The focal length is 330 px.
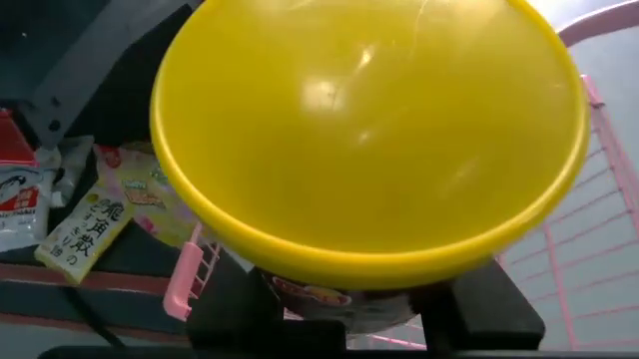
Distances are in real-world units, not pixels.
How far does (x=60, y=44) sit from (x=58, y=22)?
0.104 ft

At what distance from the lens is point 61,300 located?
961 millimetres

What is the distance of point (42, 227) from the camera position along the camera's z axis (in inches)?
24.63

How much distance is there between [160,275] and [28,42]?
431 millimetres

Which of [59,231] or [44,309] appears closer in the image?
[59,231]

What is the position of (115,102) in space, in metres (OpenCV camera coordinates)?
(-0.376, -0.145, 0.615)

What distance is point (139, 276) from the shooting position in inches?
22.82

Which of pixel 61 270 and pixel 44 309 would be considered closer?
pixel 61 270

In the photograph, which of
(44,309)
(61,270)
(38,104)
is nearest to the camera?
(38,104)

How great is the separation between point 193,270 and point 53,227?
1.544 feet

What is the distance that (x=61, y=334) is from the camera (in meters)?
0.980

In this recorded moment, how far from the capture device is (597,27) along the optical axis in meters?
0.356

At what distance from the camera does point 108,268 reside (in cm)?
58.7

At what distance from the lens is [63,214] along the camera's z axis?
650 millimetres

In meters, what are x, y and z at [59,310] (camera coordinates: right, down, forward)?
(-0.740, 0.379, 0.949)

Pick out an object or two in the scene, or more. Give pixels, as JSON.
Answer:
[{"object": "yellow lid", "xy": [369, 130]}]

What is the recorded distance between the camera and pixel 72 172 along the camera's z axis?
0.691 m

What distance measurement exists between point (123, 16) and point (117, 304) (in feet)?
3.025
